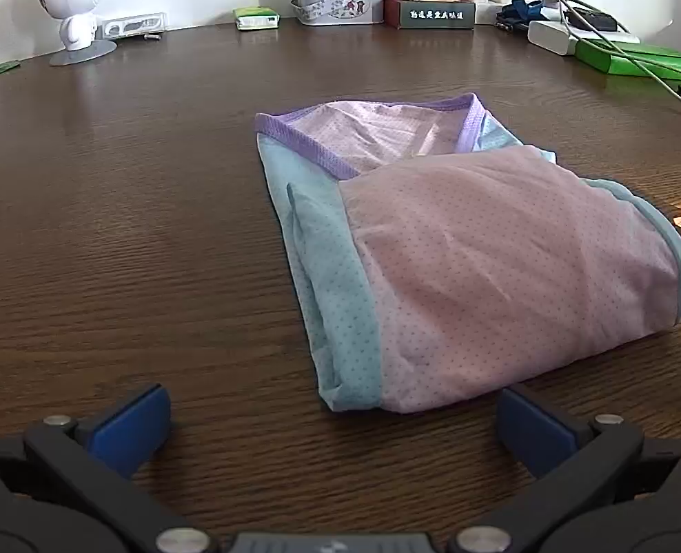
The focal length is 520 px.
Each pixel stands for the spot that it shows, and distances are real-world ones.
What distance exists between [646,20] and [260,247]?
0.871 metres

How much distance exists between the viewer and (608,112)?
37.8cm

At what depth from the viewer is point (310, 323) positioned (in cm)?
17.9

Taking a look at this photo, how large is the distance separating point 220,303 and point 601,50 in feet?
1.600

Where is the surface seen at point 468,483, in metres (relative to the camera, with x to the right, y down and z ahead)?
(0.036, 0.059, 0.137)

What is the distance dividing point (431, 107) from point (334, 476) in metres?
0.262

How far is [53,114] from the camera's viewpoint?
37.1cm

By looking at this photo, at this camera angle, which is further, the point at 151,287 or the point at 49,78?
the point at 49,78

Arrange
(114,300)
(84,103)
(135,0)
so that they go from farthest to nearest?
(135,0), (84,103), (114,300)

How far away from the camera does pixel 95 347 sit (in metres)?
0.176

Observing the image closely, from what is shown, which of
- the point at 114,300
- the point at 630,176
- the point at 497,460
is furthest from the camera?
the point at 630,176

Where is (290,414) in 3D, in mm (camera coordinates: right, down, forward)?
(-15, 43, 157)

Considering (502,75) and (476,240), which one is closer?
(476,240)

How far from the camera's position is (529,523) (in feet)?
0.208

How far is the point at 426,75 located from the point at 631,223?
0.301m

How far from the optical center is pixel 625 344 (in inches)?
7.00

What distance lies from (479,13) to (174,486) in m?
0.656

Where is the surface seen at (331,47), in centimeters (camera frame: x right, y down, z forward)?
(-1.0, -23.1, 48.9)

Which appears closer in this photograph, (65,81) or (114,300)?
(114,300)

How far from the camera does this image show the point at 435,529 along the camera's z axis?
12.5cm

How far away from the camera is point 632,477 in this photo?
0.081 m

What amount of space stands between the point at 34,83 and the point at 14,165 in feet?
0.734

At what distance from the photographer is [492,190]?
0.552 ft
